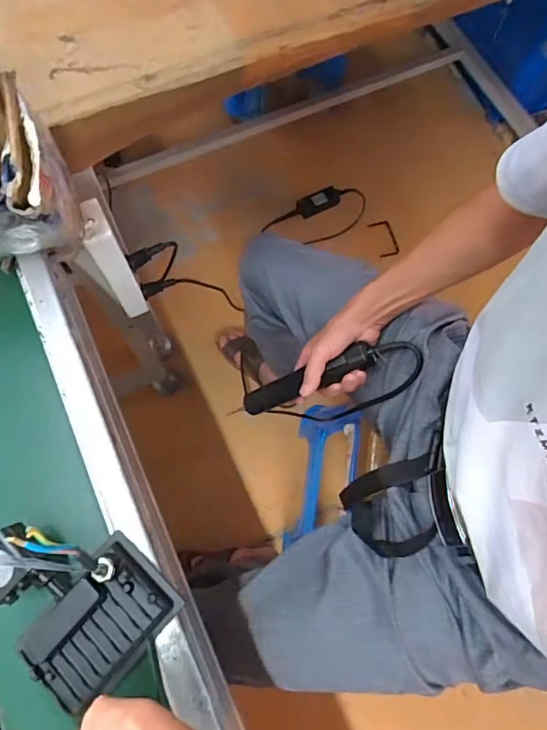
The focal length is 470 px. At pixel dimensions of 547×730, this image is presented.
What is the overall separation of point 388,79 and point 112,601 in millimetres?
1516

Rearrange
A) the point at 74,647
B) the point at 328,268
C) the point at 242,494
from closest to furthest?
the point at 74,647
the point at 328,268
the point at 242,494

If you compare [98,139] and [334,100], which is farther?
[334,100]

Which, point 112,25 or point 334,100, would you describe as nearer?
point 112,25

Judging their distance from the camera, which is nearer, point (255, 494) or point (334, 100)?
point (255, 494)

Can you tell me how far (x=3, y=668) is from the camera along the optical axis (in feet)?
1.218

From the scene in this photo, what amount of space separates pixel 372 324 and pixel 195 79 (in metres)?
0.342

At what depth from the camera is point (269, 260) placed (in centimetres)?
70.2

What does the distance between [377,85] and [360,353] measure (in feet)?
3.697

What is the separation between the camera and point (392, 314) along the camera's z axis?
601 millimetres

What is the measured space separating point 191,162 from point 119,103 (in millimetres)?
882

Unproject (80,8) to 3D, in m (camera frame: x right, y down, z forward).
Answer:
(-0.206, -0.380, 0.480)

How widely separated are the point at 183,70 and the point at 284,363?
60.3cm

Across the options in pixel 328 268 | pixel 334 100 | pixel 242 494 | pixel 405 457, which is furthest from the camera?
pixel 334 100

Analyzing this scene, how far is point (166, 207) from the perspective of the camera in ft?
4.332

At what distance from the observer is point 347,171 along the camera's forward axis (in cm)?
148.9

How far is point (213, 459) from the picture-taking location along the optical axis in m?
1.102

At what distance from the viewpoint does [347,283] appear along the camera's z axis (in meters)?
0.698

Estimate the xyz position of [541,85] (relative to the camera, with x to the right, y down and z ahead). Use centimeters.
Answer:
(78.1, -81.9, 139.9)

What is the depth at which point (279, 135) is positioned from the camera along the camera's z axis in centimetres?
134.3

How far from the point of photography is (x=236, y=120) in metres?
1.252

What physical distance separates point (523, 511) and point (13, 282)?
48.9 cm

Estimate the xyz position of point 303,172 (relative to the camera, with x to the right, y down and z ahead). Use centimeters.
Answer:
(8.9, -59.6, 144.8)
